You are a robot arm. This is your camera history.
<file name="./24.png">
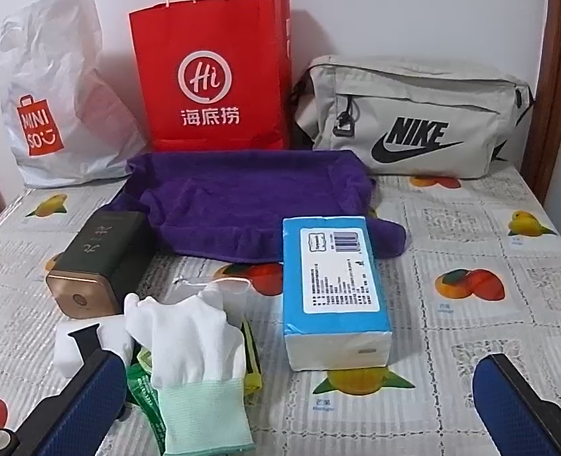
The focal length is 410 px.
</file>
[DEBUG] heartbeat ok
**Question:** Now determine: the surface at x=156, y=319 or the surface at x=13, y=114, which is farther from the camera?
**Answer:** surface at x=13, y=114

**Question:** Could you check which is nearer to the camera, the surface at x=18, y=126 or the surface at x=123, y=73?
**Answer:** surface at x=18, y=126

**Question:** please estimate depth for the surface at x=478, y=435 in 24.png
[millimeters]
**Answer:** 276

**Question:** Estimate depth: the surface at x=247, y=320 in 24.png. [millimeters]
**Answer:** 381

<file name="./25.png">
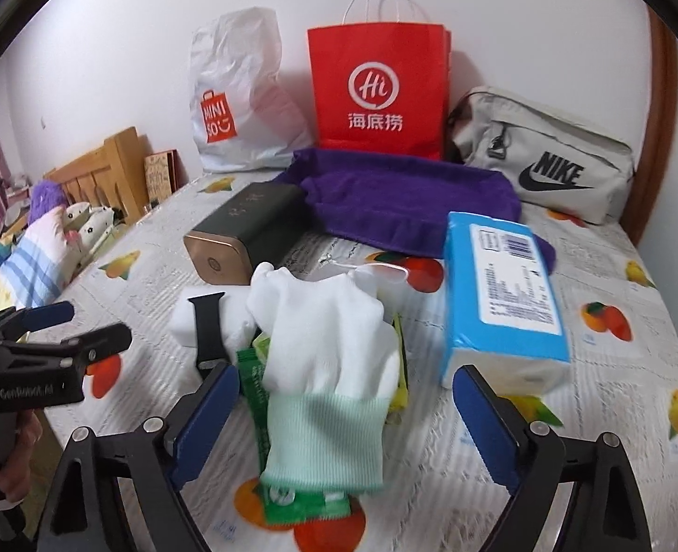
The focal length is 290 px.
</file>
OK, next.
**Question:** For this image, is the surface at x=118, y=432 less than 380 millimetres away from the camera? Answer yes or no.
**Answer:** Yes.

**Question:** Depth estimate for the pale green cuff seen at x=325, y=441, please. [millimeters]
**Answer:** 136

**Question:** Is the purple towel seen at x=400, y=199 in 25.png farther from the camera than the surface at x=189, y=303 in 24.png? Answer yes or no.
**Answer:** Yes.

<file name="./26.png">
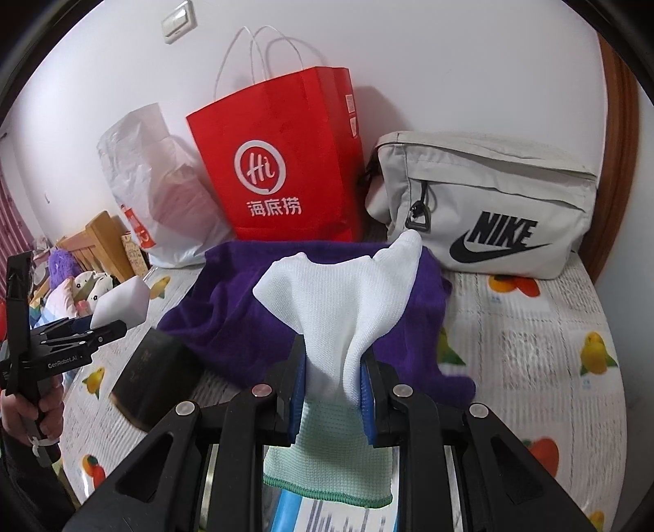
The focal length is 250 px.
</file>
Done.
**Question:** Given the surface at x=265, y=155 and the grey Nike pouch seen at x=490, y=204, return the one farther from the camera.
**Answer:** surface at x=265, y=155

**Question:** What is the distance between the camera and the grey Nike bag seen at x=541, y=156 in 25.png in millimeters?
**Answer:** 345

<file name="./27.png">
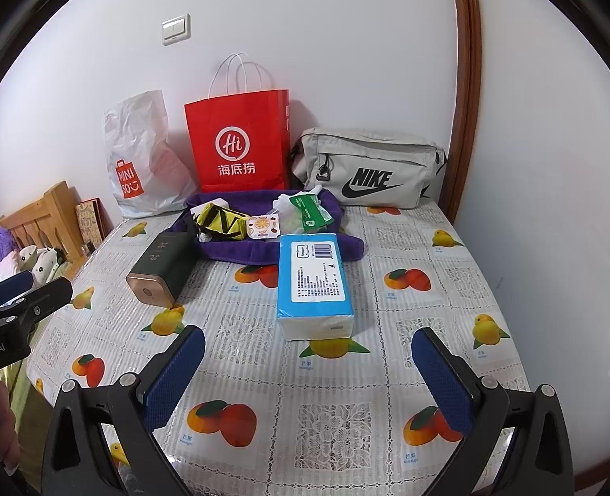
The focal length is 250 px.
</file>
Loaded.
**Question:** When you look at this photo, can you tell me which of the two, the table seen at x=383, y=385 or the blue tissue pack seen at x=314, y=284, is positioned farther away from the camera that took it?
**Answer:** blue tissue pack

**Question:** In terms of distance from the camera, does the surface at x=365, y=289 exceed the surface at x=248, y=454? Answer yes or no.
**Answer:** Yes.

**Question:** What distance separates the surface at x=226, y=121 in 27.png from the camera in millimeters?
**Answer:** 486

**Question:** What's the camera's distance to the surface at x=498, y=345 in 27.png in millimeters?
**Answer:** 261

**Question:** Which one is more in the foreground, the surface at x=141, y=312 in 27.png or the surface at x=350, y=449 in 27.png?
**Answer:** surface at x=350, y=449 in 27.png

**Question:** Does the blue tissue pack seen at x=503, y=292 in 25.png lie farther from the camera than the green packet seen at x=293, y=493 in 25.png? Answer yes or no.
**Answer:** Yes.

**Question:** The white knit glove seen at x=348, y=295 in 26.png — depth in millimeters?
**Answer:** 110

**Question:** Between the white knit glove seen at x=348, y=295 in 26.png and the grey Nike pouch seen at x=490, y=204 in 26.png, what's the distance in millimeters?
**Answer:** 244

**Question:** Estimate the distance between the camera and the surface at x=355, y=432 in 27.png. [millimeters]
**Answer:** 202

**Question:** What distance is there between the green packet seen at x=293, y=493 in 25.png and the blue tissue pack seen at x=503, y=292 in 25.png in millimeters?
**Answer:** 192

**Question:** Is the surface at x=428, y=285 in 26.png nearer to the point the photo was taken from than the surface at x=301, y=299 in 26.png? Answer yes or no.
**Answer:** No.

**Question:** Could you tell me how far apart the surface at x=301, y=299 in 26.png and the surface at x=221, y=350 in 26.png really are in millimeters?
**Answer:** 228

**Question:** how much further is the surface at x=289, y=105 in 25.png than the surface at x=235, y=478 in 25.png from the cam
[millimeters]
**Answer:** 318

